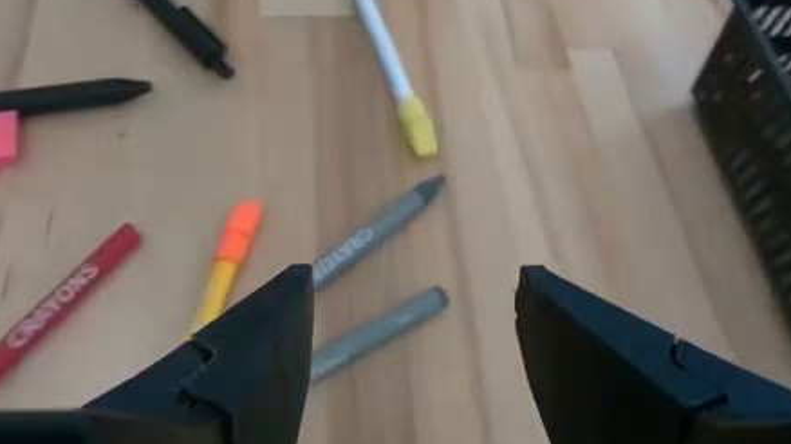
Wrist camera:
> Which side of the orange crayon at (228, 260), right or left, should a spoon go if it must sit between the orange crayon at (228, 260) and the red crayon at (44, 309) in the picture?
left
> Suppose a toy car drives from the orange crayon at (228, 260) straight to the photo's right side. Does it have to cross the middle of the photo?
yes
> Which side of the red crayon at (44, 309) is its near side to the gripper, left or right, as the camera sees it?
right
